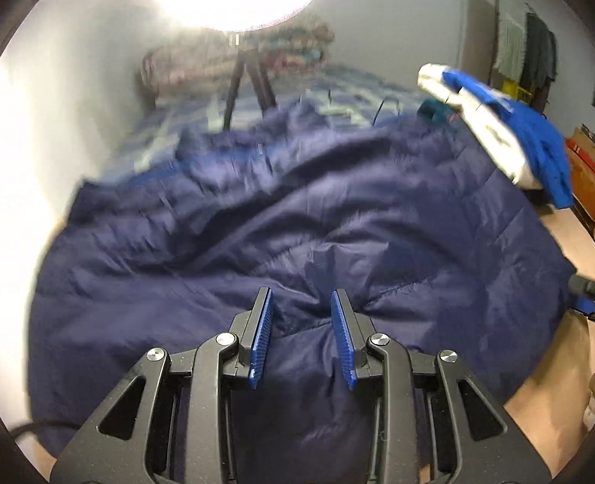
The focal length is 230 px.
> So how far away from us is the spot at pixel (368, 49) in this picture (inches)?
40.4 inches
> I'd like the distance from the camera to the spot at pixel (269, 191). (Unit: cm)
19.0 centimetres
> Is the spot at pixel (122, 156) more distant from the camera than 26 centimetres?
yes
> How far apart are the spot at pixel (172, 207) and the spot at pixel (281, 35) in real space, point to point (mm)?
826 millimetres
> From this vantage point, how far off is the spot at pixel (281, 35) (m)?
0.608 metres
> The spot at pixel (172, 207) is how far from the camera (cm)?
20.5 centimetres
